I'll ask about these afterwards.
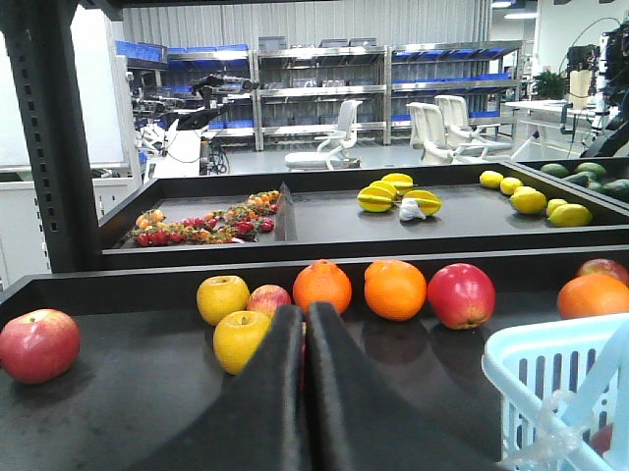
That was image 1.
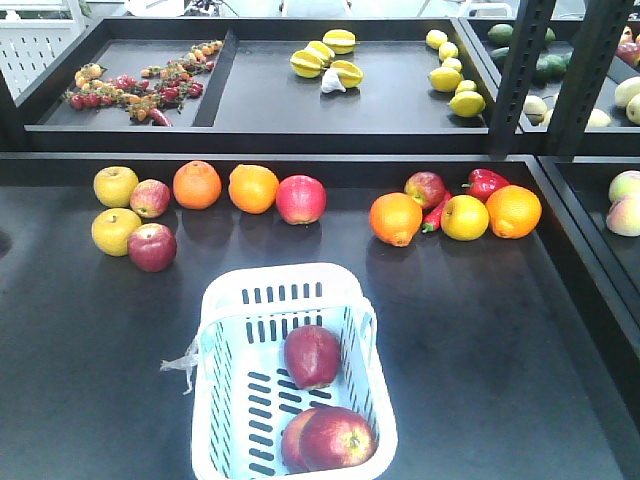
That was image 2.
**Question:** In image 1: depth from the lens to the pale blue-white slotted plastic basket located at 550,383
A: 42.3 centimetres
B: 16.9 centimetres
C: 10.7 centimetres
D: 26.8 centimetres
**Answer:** A

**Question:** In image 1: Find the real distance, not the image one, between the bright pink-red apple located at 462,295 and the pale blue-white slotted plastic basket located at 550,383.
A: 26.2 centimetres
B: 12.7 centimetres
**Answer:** A

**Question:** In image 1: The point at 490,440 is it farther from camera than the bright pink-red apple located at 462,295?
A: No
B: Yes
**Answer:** A

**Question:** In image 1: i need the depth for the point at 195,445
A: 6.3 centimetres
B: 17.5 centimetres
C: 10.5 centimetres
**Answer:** A

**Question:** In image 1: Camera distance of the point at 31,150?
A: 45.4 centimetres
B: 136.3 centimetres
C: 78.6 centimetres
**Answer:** C

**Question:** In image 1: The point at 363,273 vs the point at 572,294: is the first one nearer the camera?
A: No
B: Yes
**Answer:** A

